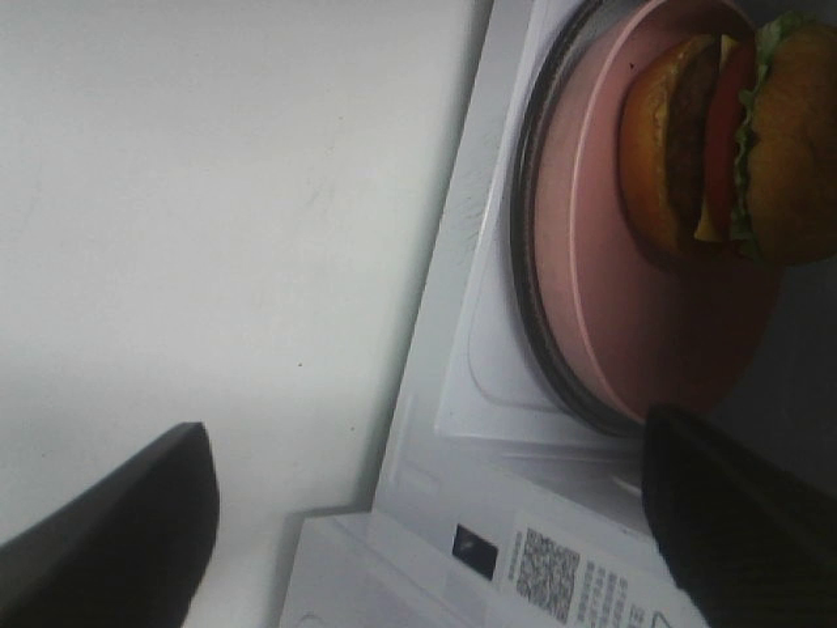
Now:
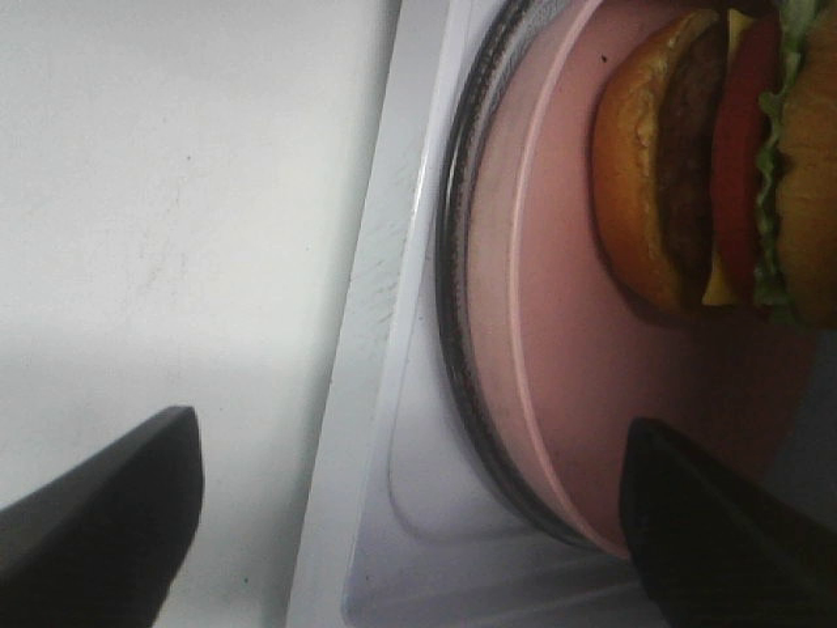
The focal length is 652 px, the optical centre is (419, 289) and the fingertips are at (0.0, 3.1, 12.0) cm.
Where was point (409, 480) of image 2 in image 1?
[483, 354]
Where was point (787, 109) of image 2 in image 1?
[758, 102]
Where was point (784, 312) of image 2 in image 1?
[749, 245]
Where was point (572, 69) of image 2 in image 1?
[613, 71]
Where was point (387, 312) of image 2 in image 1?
[474, 231]
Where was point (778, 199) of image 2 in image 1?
[749, 162]
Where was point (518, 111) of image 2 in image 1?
[578, 94]
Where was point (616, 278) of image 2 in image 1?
[632, 225]
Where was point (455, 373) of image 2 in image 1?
[519, 282]
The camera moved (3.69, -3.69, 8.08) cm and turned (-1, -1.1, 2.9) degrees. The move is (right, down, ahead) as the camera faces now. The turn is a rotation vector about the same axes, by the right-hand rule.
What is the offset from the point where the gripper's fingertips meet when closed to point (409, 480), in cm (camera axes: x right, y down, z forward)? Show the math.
In image 1: (483, 354)
Lens distortion: small
Without the rotation = (483, 354) rotated by (1, 1.1, -2.9) degrees = (498, 339)
Shift in y = 339 - 480 = -141 px
Pixels from centre = 339 - 289 = 50 px
Depth = (focal length × move down - pixels from centre × move ahead) / shift = (652 × (-3.69) - 50 × 8.08) / (-141) = (-2405.88 - 404) / (-141) = -2809.88 / (-141) = 19.9 cm
Right of the camera = (x - centre x) × depth / focal length = (409 - 419) × 19.9 / 652 = -0.3 cm
Down from the camera = (y - centre y) × depth / focal length = (480 - 289) × 19.9 / 652 = 5.8 cm
From the fingertips = (right, down, depth) - fingertips = (-0.3, 5.8, 19.9) - (0.0, 3.1, 12.0) = (-0.3, 2.7, 7.9) cm
Between the fingers? no
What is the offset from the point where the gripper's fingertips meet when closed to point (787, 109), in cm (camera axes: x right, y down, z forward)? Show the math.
In image 1: (758, 102)
Lens distortion: small
Without the rotation = (758, 102) rotated by (1, 1.1, -2.9) degrees = (766, 70)
Shift in y = 70 - 109 = -39 px
Pixels from centre = 70 - 289 = -219 px
Depth = (focal length × move down - pixels from centre × move ahead) / shift = (652 × (-3.69) - (-219) × 8.08) / (-39) = (-2405.88 - (-1769.52)) / (-39) = -636.36 / (-39) = 16.3 cm
Right of the camera = (x - centre x) × depth / focal length = (787 - 419) × 16.3 / 652 = 9.2 cm
Down from the camera = (y - centre y) × depth / focal length = (109 - 289) × 16.3 / 652 = -4.5 cm
From the fingertips = (right, down, depth) - fingertips = (9.2, -4.5, 16.3) - (0.0, 3.1, 12.0) = (9.2, -7.6, 4.3) cm
Between the fingers? no
